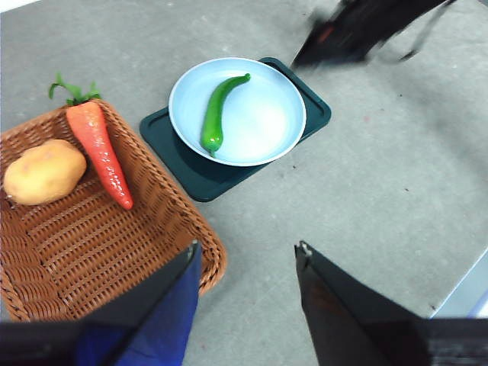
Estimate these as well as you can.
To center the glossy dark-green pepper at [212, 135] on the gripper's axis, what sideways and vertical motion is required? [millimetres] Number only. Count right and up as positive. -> [-54, -36]
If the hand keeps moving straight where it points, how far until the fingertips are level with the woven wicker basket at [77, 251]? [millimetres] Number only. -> 248
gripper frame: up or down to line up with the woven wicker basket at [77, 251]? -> down
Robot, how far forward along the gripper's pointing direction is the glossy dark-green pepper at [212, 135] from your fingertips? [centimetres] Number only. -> 37.3
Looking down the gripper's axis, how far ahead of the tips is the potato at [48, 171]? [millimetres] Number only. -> 266
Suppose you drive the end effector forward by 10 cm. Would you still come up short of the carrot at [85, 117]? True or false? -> true
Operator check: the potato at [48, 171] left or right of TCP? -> left
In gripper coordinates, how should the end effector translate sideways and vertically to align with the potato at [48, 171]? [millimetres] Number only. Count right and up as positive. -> [-227, -53]
